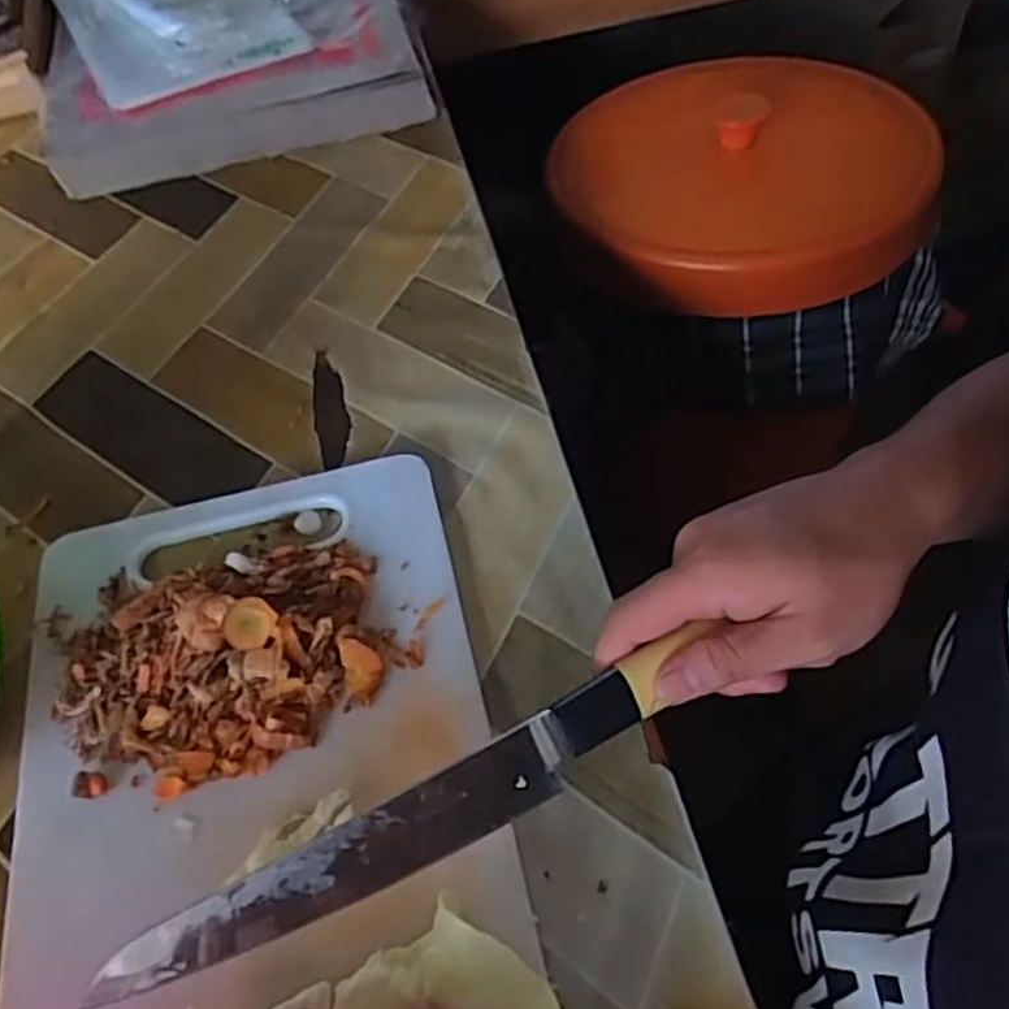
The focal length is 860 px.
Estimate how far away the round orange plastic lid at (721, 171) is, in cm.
73.5
